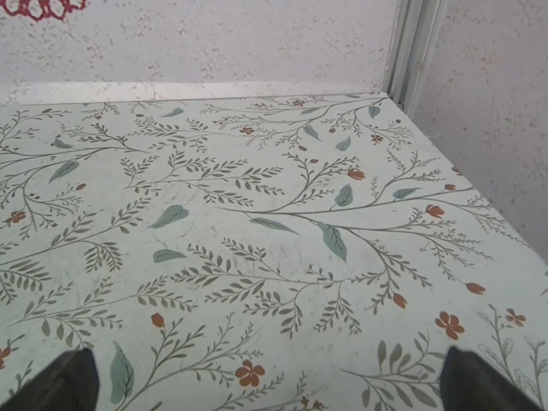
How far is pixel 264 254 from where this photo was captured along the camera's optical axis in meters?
0.283

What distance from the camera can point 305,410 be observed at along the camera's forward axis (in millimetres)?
208

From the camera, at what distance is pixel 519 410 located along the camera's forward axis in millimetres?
80

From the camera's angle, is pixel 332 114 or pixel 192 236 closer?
pixel 192 236

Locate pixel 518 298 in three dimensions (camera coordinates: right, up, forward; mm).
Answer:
(166, -57, 268)

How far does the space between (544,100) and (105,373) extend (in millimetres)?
402

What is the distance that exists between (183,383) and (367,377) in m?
0.101

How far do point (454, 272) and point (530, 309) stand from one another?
4.9cm

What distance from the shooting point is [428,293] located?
0.267 meters

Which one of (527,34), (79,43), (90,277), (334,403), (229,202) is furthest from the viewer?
(79,43)

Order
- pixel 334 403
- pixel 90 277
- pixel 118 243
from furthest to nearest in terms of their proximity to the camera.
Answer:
pixel 118 243, pixel 90 277, pixel 334 403

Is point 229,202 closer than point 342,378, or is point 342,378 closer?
point 342,378

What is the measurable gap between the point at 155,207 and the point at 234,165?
89 millimetres

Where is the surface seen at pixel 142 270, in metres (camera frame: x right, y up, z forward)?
(-0.091, -0.040, 0.265)

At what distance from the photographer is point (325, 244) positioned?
0.968ft

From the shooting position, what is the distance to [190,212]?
0.310 meters

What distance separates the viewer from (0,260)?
0.262 meters

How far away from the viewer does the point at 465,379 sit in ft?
0.321

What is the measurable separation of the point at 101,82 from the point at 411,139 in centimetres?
39.4

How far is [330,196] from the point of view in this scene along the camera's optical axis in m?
0.339

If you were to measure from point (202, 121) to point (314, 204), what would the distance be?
0.567ft

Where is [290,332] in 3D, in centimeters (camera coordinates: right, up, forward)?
(1.0, -7.0, 23.9)
